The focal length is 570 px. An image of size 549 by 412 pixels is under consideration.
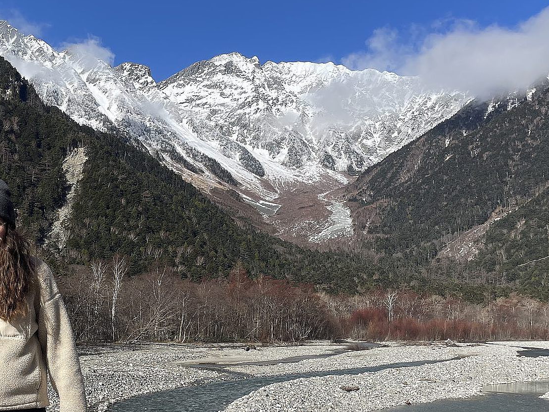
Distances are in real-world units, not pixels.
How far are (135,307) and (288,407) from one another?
150 feet

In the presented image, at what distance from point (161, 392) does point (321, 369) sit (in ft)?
64.5

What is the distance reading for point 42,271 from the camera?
4455 mm

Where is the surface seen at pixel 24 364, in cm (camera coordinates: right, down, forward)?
(-194, 123, 431)

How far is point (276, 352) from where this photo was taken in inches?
2602

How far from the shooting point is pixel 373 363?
57325 millimetres

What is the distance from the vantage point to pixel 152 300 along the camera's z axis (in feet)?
245

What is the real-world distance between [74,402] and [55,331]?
0.57 meters

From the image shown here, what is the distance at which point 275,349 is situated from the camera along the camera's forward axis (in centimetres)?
6923

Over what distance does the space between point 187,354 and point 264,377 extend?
1598 centimetres

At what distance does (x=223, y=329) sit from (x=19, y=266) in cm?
7640

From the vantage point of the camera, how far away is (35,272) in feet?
14.4

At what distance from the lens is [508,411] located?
32.5 m

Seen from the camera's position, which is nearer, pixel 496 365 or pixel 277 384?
pixel 277 384

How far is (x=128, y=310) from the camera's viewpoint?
2771 inches

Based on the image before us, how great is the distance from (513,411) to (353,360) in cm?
2732

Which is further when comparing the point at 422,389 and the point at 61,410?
the point at 422,389

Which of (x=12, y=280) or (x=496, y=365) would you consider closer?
(x=12, y=280)

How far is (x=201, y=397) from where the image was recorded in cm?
3384

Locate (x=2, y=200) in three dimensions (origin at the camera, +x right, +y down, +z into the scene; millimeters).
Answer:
(-2195, -43, 4448)

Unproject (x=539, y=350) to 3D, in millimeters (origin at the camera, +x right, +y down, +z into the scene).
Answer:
(34804, 19087, 79645)

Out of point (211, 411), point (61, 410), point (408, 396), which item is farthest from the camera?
point (408, 396)

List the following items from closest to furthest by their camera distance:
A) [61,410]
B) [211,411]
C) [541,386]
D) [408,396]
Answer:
[61,410] → [211,411] → [408,396] → [541,386]
